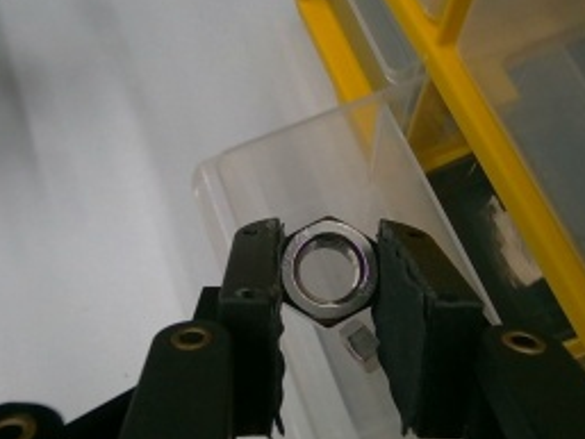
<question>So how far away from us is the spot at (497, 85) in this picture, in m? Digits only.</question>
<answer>0.159</answer>
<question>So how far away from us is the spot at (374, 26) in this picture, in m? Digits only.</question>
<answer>0.208</answer>
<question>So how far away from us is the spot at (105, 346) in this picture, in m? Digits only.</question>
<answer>0.268</answer>
